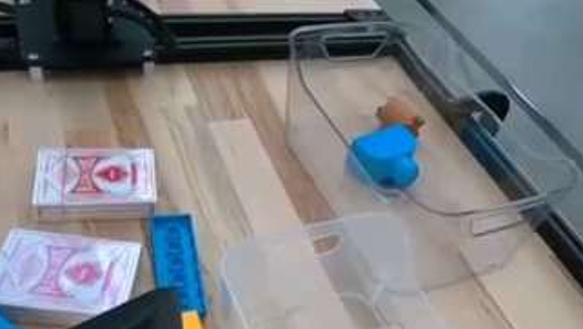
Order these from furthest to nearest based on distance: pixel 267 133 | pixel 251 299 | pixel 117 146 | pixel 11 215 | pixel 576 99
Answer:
pixel 576 99
pixel 267 133
pixel 117 146
pixel 11 215
pixel 251 299

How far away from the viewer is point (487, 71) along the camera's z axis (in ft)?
8.691

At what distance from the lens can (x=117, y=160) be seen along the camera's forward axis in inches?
20.39

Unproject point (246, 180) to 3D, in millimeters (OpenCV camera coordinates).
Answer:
(-40, 16, 551)

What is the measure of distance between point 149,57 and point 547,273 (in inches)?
17.78

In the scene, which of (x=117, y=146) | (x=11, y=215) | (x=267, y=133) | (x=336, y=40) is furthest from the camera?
(x=336, y=40)

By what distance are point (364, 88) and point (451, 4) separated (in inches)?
104.74

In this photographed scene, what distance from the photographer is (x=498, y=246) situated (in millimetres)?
481

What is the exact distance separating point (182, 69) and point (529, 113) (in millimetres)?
2104

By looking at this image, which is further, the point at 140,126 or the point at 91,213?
the point at 140,126

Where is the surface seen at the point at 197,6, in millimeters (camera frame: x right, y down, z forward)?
(-118, -199, 784)

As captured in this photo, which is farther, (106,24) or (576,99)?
(576,99)

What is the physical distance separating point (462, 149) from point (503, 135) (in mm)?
49

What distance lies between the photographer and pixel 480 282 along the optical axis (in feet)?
1.647

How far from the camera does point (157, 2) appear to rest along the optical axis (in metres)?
0.772

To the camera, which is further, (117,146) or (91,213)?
(117,146)

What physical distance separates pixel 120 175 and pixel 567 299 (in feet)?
1.319

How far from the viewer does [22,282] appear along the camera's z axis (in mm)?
409

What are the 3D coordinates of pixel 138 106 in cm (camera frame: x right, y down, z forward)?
(-14.9, -5.6, 60.8)

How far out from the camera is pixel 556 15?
10.786 ft

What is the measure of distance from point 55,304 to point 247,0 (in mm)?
532

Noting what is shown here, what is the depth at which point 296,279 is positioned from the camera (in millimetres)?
455

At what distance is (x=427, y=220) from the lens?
424 millimetres
